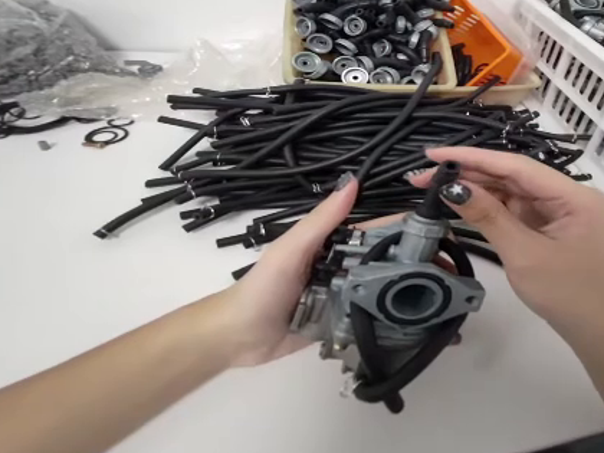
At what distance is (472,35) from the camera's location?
45.2cm

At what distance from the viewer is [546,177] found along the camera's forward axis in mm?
177

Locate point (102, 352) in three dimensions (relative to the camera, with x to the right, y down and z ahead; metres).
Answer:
(-0.075, 0.062, 0.256)

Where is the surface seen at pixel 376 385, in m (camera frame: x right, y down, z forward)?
(0.033, 0.082, 0.216)

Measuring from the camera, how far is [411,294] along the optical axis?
0.696 feet

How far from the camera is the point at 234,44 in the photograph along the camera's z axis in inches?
19.78

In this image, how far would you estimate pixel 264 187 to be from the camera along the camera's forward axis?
0.35 meters

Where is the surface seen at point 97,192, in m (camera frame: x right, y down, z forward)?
(-0.136, -0.037, 0.383)

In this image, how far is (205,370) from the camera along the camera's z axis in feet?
0.88

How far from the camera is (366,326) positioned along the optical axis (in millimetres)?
210

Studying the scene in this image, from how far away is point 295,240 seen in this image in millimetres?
234

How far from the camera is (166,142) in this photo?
1.387 feet
